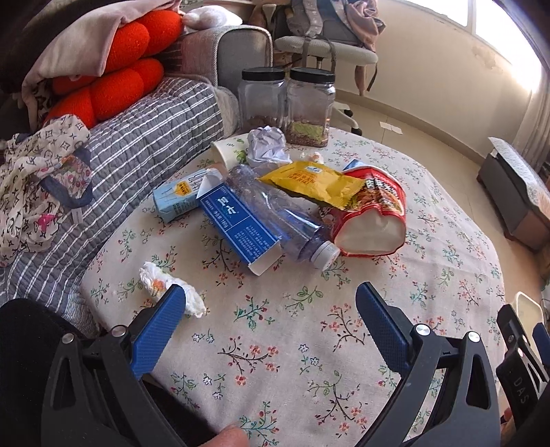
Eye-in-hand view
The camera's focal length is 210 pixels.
To slide the red noodle cup away from the centre of the photo, which side of it should you push on, right or left?
left

Hit the red noodle cup from its left side, as seen in the image: would it move toward the picture's middle?
no

